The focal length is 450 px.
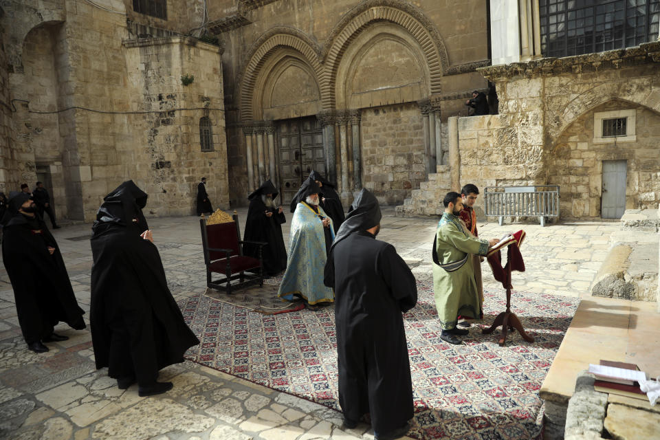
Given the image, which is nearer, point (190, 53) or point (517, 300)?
point (517, 300)

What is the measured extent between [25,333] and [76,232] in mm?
9699

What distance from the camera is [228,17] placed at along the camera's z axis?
16625 millimetres

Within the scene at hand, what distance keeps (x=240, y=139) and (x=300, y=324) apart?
14.0 m

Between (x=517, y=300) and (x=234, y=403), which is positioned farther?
(x=517, y=300)

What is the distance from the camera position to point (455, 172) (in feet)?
39.0

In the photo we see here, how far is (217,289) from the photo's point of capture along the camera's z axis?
6250mm

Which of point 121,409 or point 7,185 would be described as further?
point 7,185

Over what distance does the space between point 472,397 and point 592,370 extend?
869 millimetres

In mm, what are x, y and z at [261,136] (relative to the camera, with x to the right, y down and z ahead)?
(-2636, -3219, 17516)

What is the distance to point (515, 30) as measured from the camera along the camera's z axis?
10344 mm

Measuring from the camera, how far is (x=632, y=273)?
4.59 metres

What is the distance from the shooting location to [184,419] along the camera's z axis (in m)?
3.13

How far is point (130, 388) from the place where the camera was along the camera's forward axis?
3.60 m

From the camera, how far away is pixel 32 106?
14.4 meters

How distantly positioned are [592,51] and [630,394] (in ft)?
32.8

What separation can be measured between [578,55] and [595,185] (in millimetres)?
2950

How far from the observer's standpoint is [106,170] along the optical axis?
15391 millimetres

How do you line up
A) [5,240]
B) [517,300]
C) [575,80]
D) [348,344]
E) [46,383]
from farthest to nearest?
[575,80] → [517,300] → [5,240] → [46,383] → [348,344]

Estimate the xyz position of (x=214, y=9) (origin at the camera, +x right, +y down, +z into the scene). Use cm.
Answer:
(-441, -807, 1741)

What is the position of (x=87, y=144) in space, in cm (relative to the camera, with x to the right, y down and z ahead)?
(-790, -245, 1482)

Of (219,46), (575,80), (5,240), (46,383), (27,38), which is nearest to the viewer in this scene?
(46,383)

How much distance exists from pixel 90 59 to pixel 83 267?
31.3ft
